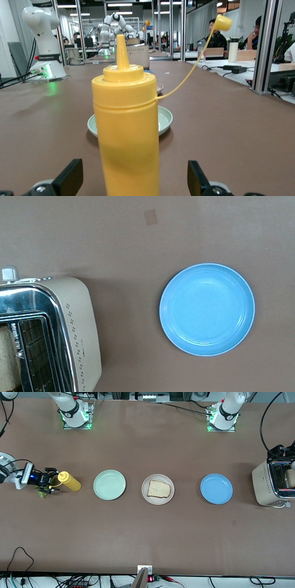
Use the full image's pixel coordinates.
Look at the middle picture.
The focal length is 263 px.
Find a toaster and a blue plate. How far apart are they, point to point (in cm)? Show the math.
Toaster: pixel (80, 338), depth ≈ 44.8 cm
Blue plate: pixel (207, 309), depth ≈ 56.0 cm
Offset in the image plane ≈ 24.6 cm
Depth offset = 56.0 - 44.8 = 11.2 cm
Total distance = √(offset in the image plane² + depth offset²) = √(24.6² + 11.2²) = 27.0 cm
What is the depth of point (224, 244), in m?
0.544
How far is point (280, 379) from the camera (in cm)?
59.4
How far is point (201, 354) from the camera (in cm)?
56.6
